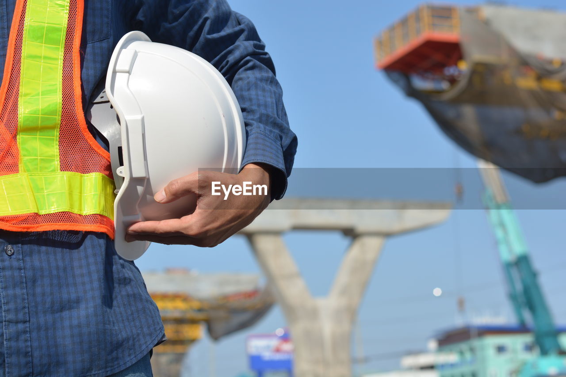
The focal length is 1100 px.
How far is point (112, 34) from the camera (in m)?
1.456
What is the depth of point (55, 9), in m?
1.395
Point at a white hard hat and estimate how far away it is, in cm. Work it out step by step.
Position in the image: (163, 128)
Edges: (137, 257), (173, 46)
Apparent size = √((173 - 137)² + (257 - 46)²) = 214 px
Physical size ≈ 27.0 cm
Depth = focal length · physical size / apparent size = 1100 · 27.0 / 214 = 138.8 cm
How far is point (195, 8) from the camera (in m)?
1.594
